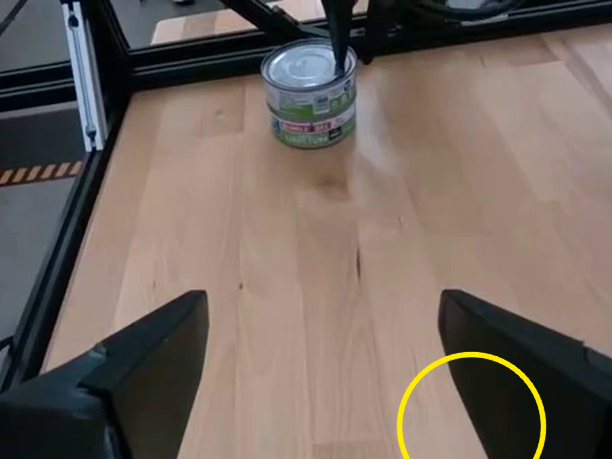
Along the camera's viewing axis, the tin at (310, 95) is 38.1 cm out.
